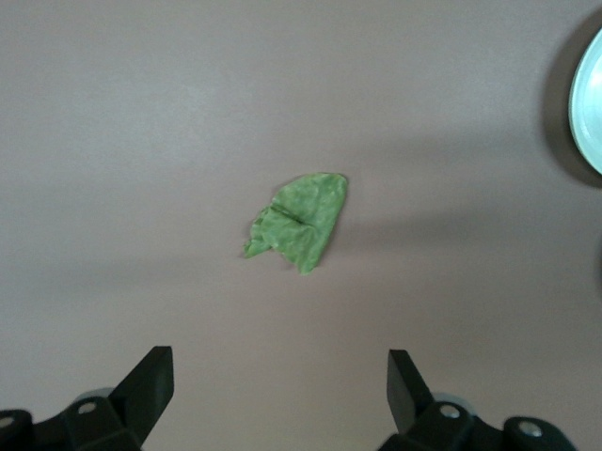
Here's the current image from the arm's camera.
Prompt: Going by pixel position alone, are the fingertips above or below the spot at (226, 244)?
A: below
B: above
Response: A

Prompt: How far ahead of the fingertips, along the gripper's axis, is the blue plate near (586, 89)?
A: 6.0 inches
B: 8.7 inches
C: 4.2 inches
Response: B

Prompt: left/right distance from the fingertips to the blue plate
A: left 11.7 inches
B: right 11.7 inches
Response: B

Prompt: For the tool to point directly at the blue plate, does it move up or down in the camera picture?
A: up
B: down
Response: A

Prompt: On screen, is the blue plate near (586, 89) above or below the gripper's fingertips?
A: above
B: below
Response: A

